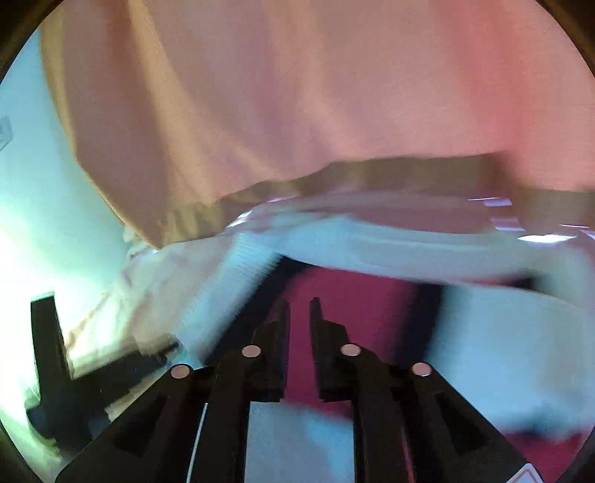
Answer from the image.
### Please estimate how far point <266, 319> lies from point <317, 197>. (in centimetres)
It's about 21.1 centimetres.

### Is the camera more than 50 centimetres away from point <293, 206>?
No.

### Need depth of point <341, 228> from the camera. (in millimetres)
That's 318 millimetres.

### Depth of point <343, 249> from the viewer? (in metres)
The camera is 0.291 metres from point <343, 249>.

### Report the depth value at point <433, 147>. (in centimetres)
23.4 centimetres.

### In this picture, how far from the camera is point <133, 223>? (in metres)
0.388 metres from the camera.

